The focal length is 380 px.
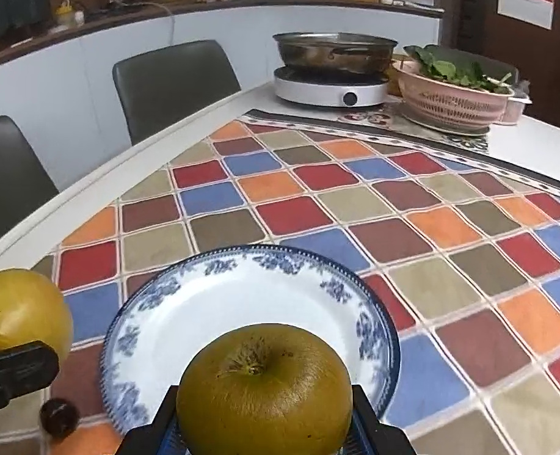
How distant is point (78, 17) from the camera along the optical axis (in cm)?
117.2

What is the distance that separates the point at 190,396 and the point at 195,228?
1.068 feet

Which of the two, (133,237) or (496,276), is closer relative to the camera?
(496,276)

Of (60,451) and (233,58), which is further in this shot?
(233,58)

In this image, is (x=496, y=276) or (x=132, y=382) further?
(x=496, y=276)

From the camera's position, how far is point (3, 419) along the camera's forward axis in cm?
20.3

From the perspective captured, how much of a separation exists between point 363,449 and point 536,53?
2.397m

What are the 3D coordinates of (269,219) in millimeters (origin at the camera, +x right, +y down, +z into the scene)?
(-12, -9, 409)

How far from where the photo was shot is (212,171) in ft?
1.680

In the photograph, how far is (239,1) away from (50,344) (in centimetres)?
187.2

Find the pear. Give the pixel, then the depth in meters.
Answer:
(18, 314), 0.105 meters

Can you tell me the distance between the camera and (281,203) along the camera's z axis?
438 mm

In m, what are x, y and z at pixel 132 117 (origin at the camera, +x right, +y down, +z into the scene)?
(-0.328, -0.262, 0.792)

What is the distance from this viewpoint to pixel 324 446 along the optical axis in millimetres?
78

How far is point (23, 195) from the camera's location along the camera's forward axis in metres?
0.714

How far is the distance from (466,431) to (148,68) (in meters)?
0.923

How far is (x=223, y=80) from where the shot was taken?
3.222 ft

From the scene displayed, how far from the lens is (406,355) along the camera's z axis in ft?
0.842
